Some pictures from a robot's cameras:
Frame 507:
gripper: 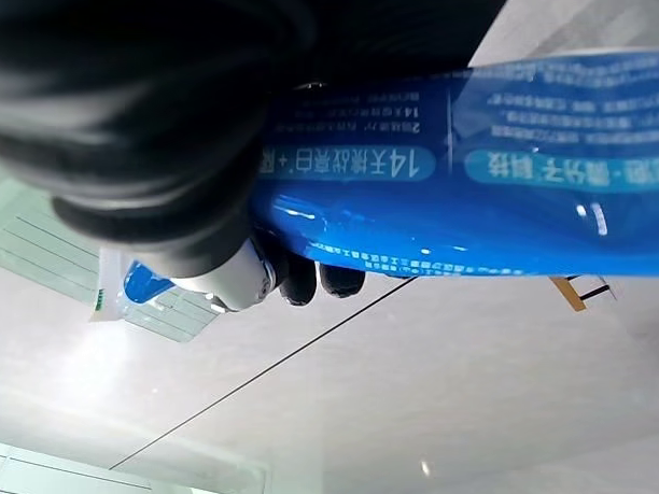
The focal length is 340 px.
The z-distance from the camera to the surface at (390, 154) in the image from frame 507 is 3.1 inches.
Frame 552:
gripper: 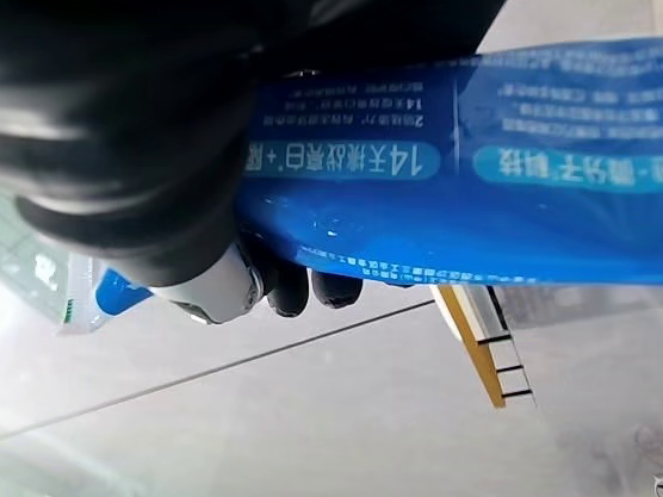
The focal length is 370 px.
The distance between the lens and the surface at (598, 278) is 3.2 inches.
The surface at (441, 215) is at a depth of 3.1 inches.
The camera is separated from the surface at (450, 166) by 3.2 inches.
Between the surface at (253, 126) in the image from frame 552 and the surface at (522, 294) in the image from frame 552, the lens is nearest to the surface at (253, 126) in the image from frame 552.
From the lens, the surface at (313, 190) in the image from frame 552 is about 3.4 inches away.
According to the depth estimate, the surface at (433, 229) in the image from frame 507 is 2.9 inches from the camera.
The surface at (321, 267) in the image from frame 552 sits 4.0 inches from the camera.
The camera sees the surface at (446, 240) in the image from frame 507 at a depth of 2.9 inches.
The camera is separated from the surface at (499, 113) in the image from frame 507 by 3.0 inches.
